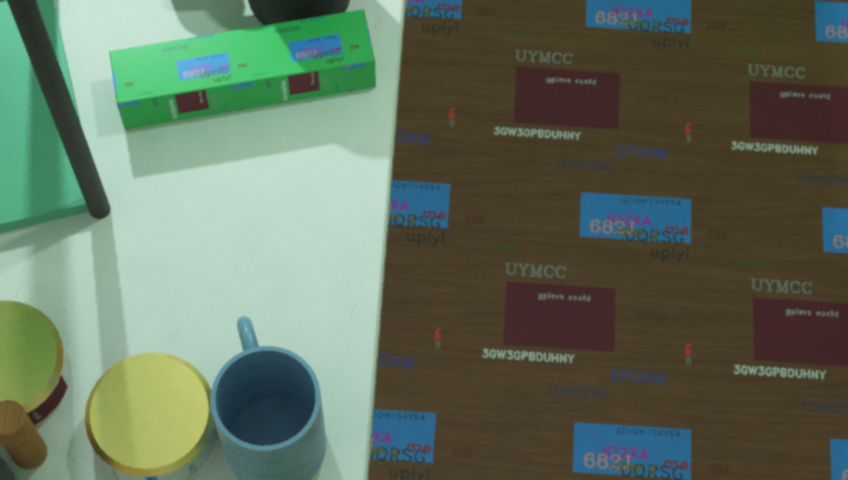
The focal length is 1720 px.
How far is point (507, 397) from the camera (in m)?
1.963
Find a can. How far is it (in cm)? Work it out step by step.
Location: (151, 418)
Edge pixels: (85, 416), (212, 416)
Size in the image = 212 - 85 = 127 px
Actual size: about 8.2 cm
Distance = focal length * actual size / size in the image = 1720 * 8.2 / 127 = 111.1 cm
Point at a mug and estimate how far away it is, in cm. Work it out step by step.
Location: (268, 412)
Edge pixels: (211, 398), (320, 398)
Size in the image = 320 - 211 = 109 px
Actual size: about 7.3 cm
Distance = focal length * actual size / size in the image = 1720 * 7.3 / 109 = 115.2 cm
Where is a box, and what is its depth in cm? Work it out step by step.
Location: (243, 69)
Edge pixels: (115, 90), (372, 48)
Size in the image = sqrt((372 - 115)^2 + (90 - 48)^2) = 260 px
Actual size: about 18.3 cm
Distance = focal length * actual size / size in the image = 1720 * 18.3 / 260 = 121.1 cm
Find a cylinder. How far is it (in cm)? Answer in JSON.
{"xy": [21, 436], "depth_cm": 107.9}
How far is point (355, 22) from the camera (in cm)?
123.4
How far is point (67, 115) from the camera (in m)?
1.073
